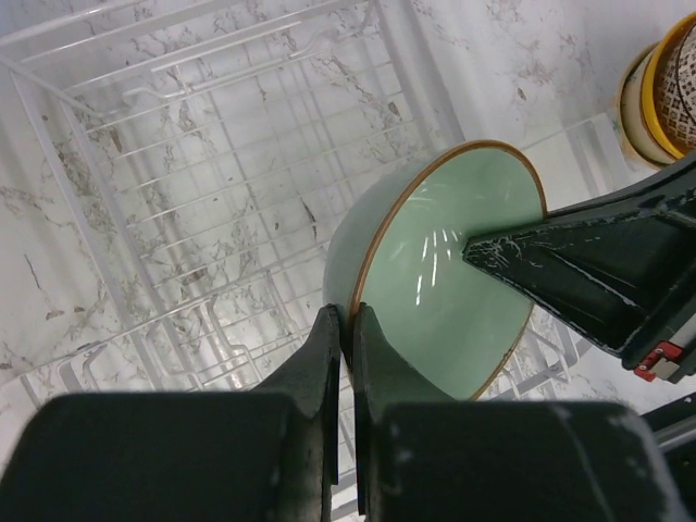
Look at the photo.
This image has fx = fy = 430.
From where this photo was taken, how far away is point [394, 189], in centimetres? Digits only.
14.7

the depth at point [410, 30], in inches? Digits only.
15.7

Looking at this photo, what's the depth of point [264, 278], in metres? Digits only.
0.395

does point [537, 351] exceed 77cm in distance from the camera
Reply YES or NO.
NO.

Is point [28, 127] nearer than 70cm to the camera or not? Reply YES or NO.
YES.

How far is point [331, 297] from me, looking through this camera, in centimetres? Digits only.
15.3

